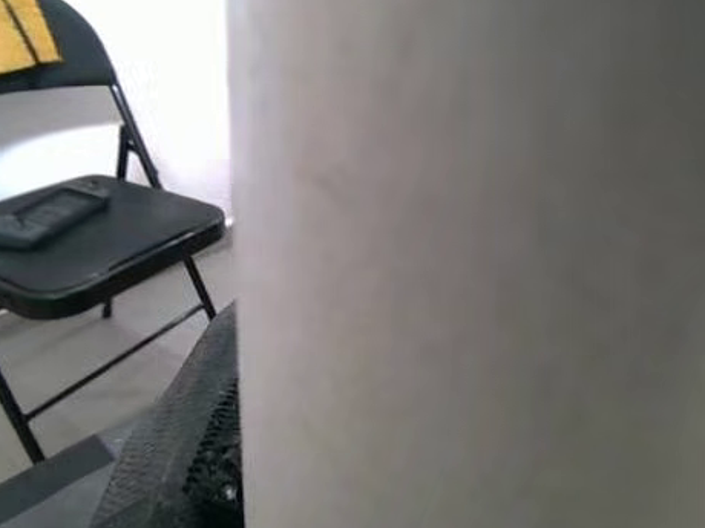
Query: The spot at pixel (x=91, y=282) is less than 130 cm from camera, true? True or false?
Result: True.
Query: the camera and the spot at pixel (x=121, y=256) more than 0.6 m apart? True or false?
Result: True.
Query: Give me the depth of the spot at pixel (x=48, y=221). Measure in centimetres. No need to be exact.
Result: 88 cm.
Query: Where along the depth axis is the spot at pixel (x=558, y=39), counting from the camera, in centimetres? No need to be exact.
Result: 4 cm.
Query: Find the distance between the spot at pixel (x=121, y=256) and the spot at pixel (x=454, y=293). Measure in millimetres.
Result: 864 mm.
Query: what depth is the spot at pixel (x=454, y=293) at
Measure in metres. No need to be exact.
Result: 0.05 m.
